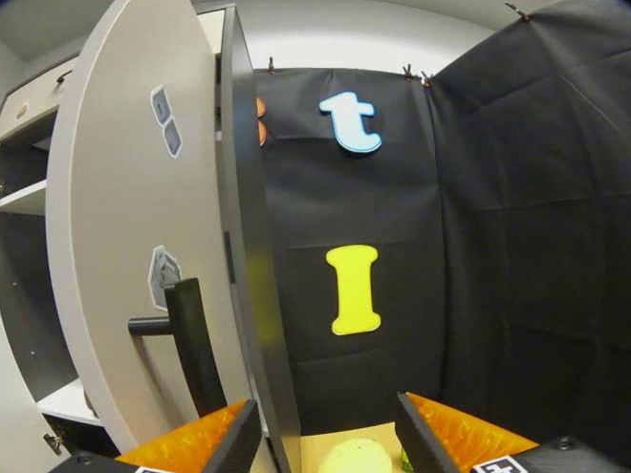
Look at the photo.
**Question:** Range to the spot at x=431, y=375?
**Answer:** about 103 centimeters

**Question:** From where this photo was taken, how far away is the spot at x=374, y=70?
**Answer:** about 112 centimeters

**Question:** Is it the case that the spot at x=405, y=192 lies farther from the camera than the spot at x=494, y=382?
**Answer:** yep

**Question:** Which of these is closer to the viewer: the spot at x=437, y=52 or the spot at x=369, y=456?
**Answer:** the spot at x=369, y=456

